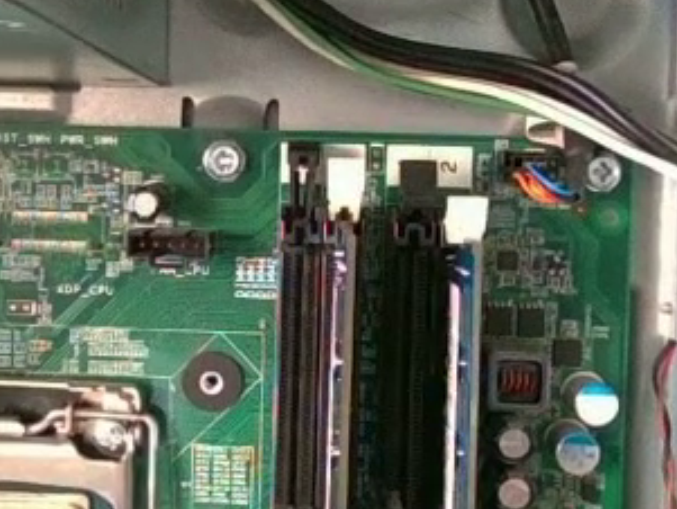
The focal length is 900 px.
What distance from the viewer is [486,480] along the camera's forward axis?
0.547 feet

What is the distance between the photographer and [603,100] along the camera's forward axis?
0.542 feet

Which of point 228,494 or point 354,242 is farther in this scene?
point 228,494

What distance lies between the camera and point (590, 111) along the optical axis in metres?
0.166

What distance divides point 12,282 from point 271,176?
55 millimetres

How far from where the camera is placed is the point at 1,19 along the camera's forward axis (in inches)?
3.96

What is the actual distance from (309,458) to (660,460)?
75mm

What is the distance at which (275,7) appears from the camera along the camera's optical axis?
0.161m

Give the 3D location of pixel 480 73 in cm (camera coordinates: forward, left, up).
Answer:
(16.9, -2.7, 3.4)

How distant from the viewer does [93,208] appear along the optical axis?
172mm

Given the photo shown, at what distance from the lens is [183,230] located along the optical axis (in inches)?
6.73

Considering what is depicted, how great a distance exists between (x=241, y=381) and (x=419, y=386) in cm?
3.9

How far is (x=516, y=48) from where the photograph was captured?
18.0 cm

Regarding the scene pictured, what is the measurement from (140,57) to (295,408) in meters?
0.068

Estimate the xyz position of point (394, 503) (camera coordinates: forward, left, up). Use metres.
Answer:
(0.153, -0.009, -0.041)

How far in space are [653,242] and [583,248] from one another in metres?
0.018

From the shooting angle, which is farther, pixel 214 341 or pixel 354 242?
pixel 214 341

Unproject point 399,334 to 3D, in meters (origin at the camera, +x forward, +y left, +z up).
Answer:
(0.155, -0.010, -0.013)

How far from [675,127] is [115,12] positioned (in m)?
0.113

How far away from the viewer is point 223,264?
0.570ft
